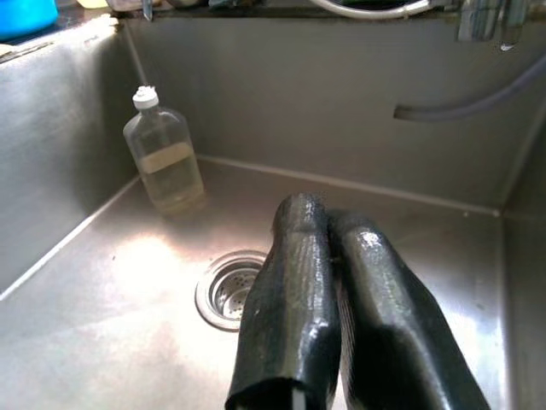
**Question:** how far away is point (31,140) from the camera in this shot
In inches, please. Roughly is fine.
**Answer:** Estimated at 16in.

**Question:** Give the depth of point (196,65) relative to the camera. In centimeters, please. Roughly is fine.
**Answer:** Somewhere near 48cm.

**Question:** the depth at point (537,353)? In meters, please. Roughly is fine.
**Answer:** Around 0.25m.

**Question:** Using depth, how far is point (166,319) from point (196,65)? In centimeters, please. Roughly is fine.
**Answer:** ~34cm

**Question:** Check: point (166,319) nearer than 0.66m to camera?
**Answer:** Yes

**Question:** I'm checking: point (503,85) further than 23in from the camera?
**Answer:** No

